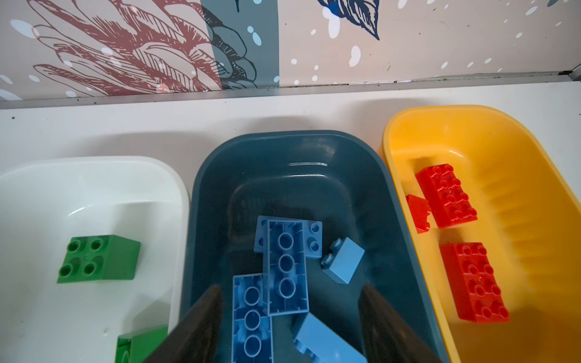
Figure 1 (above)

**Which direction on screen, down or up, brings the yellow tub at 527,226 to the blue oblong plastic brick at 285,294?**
Down

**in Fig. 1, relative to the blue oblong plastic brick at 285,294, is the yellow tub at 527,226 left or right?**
Right

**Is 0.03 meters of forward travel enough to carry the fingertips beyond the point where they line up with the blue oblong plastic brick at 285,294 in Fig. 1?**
No

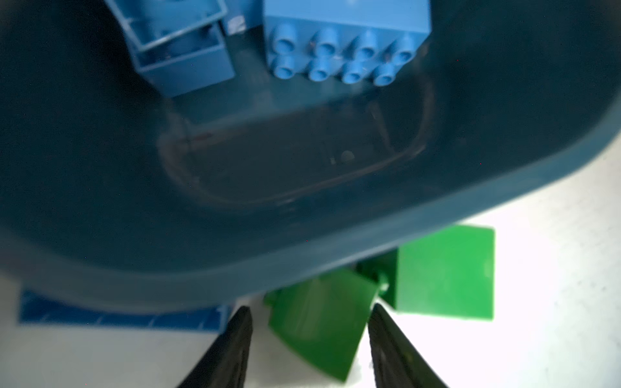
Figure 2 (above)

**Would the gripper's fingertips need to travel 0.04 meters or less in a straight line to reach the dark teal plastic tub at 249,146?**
No

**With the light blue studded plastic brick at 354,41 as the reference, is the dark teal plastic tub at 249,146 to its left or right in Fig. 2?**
Left

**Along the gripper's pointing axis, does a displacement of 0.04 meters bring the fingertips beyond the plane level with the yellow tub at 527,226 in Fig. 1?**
No

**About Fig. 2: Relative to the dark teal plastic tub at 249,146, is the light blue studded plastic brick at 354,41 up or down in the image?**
Up

